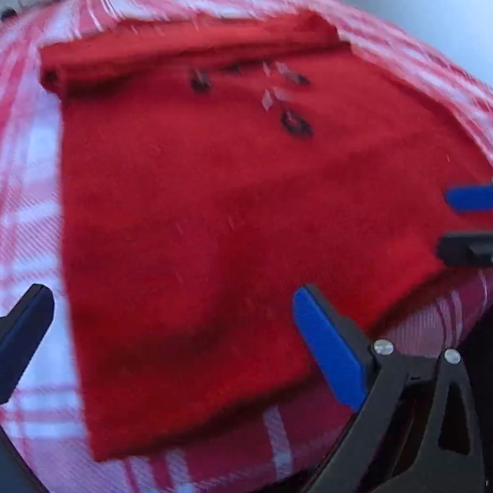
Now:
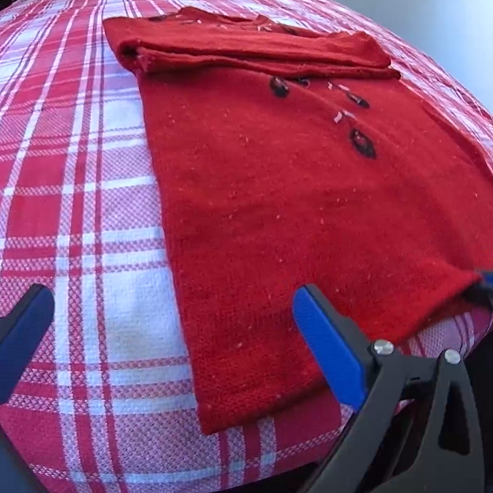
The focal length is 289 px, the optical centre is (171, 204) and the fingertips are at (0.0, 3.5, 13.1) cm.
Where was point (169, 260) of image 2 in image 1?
[66, 288]
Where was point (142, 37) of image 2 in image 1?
[67, 60]
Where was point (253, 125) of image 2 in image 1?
[169, 129]
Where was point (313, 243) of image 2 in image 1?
[224, 250]
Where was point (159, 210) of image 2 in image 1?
[62, 238]
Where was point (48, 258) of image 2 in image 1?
out of view
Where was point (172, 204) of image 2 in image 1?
[72, 230]
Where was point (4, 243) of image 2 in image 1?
out of view
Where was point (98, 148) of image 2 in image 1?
[18, 181]
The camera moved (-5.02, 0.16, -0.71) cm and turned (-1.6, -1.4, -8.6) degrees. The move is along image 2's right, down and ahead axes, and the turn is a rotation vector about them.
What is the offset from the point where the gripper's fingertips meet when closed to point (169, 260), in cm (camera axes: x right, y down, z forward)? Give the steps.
In image 1: (66, 288)
Lens distortion: too large to triangulate
Depth by eye ≈ 13.6 cm
Right of the camera = (x - centre x) · depth / focal length = (169 - 171) · 13.6 / 289 = -0.1 cm
Down from the camera = (y - centre y) · depth / focal length = (260 - 204) · 13.6 / 289 = 2.6 cm
From the fingertips = (right, down, depth) - fingertips = (-0.1, 2.6, 13.6) - (0.0, 3.5, 13.1) = (-0.1, -0.9, 0.5) cm
If I closed now, would that point be between the fingertips? maybe
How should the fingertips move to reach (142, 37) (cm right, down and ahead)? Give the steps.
In image 1: (67, 60)
Lens distortion: too large to triangulate
Depth by eye ≈ 27.7 cm
Right of the camera ≈ -3.1 cm
Down from the camera ≈ -18.2 cm
From the fingertips = (right, down, depth) - fingertips = (-3.1, -18.2, 27.7) - (0.0, 3.5, 13.1) = (-3.1, -21.7, 14.6) cm
If I closed now, would that point be between the fingertips? no
